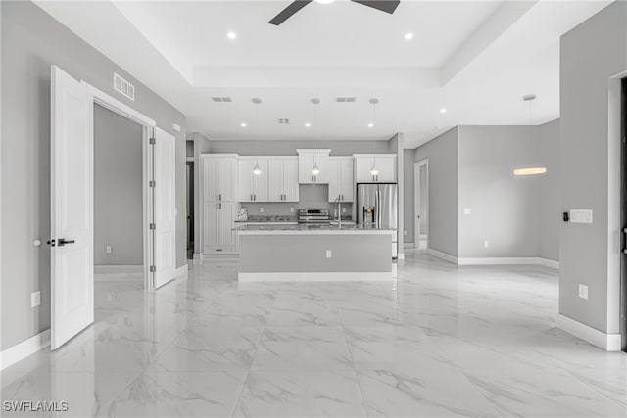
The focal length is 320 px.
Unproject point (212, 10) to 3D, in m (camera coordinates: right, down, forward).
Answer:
(-1.04, -2.05, 3.31)

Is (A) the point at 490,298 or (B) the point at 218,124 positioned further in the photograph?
(B) the point at 218,124

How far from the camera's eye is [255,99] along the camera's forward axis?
5.19 m

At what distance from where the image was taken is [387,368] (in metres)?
2.42

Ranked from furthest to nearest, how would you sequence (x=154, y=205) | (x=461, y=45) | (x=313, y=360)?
(x=154, y=205)
(x=461, y=45)
(x=313, y=360)

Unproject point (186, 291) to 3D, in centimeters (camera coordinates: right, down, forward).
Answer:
(-189, 122, 479)

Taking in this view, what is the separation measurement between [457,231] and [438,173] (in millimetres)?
1675

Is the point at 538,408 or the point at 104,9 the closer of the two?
the point at 538,408

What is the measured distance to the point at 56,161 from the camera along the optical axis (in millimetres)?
2713

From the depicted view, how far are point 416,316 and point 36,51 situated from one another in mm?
4432

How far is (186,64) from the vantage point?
4.38 metres

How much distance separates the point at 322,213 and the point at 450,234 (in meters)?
3.01

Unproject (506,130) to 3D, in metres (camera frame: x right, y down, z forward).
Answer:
(4.15, -1.68, 6.90)

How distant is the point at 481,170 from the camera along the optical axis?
22.7 ft

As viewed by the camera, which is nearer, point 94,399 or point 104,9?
point 94,399

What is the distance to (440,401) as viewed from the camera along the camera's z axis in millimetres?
1994

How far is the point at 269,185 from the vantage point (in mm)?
8047

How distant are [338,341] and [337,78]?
358 cm

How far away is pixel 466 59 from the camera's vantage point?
3973mm

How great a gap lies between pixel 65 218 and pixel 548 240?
26.3 feet

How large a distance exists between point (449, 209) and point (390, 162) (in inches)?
68.4

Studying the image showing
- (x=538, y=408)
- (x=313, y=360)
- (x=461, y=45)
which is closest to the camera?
(x=538, y=408)

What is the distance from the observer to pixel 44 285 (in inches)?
111
